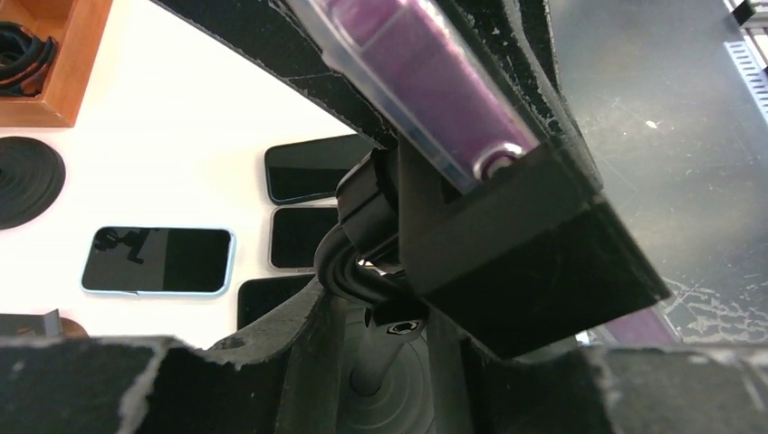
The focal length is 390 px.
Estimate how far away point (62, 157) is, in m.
0.457
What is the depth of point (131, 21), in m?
0.540
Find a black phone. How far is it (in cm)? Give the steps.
Position in the image: (302, 223)
Opposite edges: (300, 270), (305, 206)
Size in the image = sqrt((305 - 300)^2 + (270 - 206)^2) = 64 px
Real size ≈ 7.3 cm
Distance from the camera = focal length * real size / size in the image = 390 * 7.3 / 64 = 44.5 cm
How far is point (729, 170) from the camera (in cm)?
49.8
